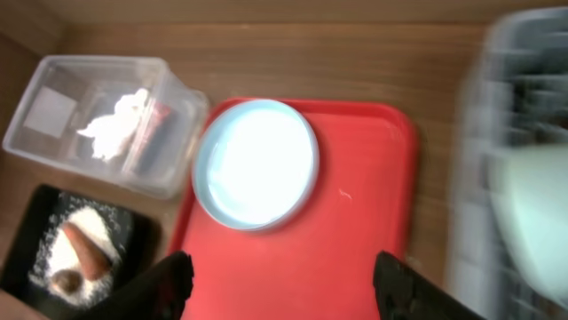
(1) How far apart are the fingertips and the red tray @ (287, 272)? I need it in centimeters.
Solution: 28.4cm
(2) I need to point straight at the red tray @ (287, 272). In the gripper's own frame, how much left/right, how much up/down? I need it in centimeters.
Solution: 0.6cm right, 20.5cm down
